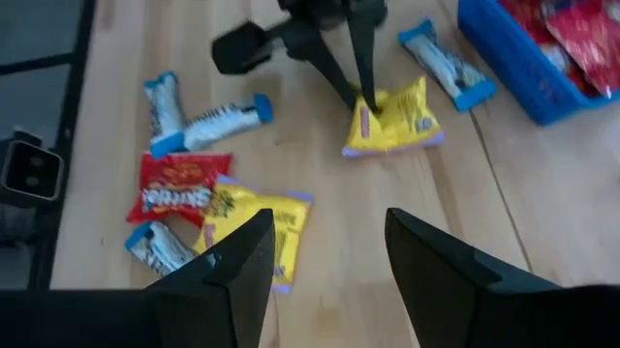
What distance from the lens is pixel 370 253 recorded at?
0.752 ft

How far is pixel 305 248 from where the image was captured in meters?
0.237

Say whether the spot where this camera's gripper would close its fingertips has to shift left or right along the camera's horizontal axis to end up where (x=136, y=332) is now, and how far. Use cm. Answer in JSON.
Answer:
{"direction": "left", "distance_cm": 3.0}

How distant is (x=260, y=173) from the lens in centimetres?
26.4

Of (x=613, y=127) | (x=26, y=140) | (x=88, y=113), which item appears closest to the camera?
(x=613, y=127)

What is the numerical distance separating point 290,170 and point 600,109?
0.809 ft

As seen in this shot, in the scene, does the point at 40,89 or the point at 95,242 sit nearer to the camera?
the point at 95,242

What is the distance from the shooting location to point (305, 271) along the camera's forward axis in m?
0.231

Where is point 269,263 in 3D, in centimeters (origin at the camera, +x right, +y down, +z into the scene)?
(-1.1, 2.7, 9.3)

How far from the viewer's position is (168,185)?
0.834 ft

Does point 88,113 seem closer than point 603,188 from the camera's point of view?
No

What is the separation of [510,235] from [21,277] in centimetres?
38.3

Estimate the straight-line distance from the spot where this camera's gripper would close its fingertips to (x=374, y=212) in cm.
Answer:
13.7

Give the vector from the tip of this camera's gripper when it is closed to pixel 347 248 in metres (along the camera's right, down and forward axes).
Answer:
(0.019, 0.039, 0.124)

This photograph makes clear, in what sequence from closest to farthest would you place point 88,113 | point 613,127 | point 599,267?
1. point 599,267
2. point 613,127
3. point 88,113

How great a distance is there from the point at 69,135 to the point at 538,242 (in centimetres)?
41.3

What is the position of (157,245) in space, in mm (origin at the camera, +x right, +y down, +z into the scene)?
(-112, 55, 234)

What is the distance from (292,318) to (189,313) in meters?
0.197

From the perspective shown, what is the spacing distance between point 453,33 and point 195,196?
0.269 metres

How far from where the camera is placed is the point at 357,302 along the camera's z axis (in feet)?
0.719

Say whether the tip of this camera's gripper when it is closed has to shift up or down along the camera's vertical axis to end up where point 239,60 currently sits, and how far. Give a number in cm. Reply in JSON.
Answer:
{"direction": "up", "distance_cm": 10.1}

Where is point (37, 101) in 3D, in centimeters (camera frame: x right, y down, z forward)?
(-28.5, -7.4, 32.9)

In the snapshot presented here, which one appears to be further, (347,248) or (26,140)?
(26,140)

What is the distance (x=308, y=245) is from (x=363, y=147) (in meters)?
0.085

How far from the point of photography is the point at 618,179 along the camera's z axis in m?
0.223

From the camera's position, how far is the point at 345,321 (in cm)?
21.6

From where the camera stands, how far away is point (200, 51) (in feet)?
1.058
